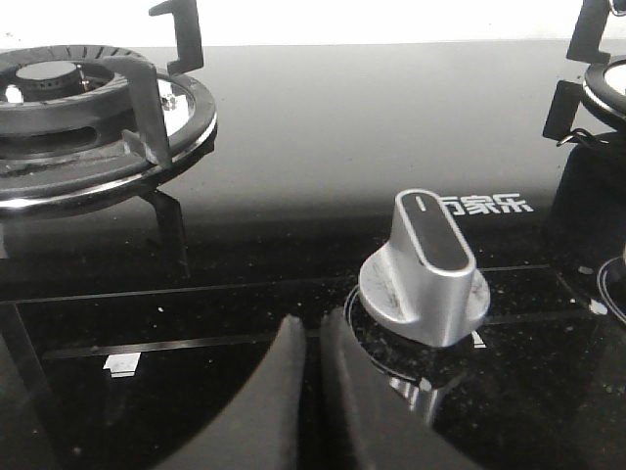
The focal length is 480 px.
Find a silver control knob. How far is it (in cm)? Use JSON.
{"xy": [425, 269], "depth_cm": 14.0}
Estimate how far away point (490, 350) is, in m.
0.166
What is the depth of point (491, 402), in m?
0.149
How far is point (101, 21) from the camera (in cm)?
53.1
